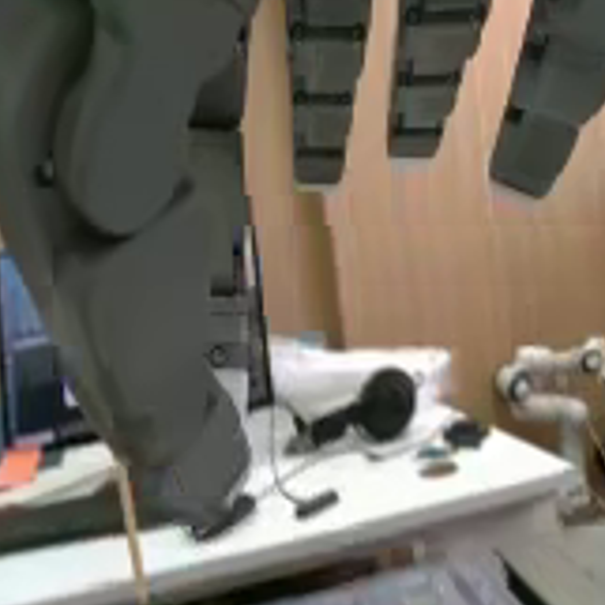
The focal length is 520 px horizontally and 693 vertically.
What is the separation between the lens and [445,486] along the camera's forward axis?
2.279ft

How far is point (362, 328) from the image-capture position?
2.610m

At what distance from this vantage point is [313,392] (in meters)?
1.053

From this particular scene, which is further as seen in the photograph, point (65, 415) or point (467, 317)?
point (467, 317)

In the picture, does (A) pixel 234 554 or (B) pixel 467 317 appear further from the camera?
(B) pixel 467 317

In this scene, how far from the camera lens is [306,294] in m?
2.816

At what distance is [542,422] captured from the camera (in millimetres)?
2689

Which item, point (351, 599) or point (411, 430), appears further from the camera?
point (411, 430)

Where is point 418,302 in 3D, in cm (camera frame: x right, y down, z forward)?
(59.1, 0.3, 262.7)

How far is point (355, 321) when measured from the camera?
2609mm

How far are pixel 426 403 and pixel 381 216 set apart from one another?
1.610 m

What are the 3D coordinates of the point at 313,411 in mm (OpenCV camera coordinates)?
(23, 171, 1063)

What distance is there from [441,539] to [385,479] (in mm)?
121

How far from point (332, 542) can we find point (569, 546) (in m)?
0.335

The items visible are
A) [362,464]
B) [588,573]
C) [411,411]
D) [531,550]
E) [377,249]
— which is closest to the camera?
[588,573]

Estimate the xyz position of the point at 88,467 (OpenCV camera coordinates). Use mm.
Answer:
(-510, 297, 1201)

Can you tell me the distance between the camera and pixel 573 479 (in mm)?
666

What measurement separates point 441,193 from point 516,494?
2.130 metres

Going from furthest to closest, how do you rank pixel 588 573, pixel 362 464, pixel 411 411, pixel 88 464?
pixel 88 464
pixel 411 411
pixel 362 464
pixel 588 573

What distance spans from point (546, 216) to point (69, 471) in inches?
98.30

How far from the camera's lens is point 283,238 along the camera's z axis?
2817mm

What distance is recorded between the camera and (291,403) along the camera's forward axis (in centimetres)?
105.2

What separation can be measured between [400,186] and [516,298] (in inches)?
30.24
